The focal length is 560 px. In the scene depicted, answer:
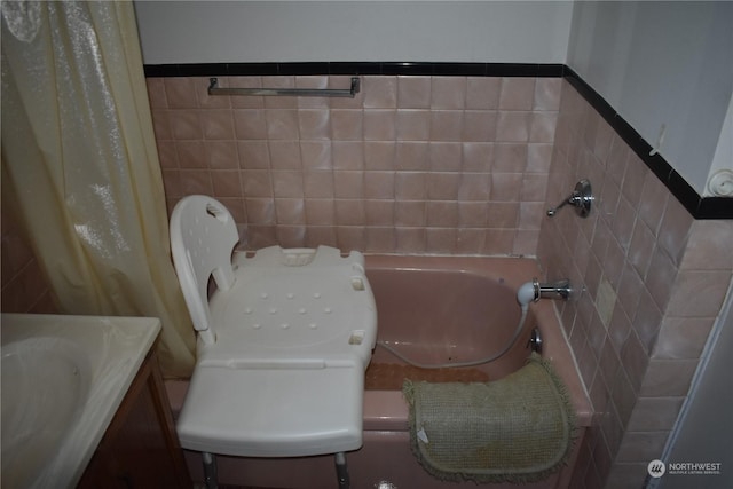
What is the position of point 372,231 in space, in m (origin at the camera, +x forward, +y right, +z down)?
(1.81, 0.02, -0.04)

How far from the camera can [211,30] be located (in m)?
1.50

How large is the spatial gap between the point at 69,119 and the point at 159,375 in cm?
52

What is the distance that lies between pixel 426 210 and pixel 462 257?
0.70 feet

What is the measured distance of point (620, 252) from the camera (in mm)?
1146

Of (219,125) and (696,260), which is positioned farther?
(219,125)

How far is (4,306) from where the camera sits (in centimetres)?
115

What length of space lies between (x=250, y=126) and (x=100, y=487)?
41.2 inches

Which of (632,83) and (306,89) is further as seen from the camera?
(306,89)

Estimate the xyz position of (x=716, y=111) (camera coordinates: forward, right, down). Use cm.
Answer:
(80, 51, -19)

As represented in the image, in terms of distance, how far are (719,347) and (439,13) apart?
102cm

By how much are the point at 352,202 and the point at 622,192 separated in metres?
0.84

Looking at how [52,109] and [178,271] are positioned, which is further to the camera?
[178,271]

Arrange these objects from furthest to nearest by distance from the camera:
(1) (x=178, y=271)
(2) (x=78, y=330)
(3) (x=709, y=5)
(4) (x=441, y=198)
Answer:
(4) (x=441, y=198) → (1) (x=178, y=271) → (2) (x=78, y=330) → (3) (x=709, y=5)

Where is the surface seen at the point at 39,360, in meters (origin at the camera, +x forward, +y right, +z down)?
(0.97, -0.57, 0.20)

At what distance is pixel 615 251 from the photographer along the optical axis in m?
1.17

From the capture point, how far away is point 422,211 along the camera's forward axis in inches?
69.3

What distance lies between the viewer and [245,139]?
65.4 inches

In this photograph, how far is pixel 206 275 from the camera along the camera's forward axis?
141cm

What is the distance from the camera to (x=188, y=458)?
4.64 feet

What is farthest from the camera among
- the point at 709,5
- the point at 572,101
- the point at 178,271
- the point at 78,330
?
the point at 572,101

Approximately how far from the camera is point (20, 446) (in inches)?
32.9

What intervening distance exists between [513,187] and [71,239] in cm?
121
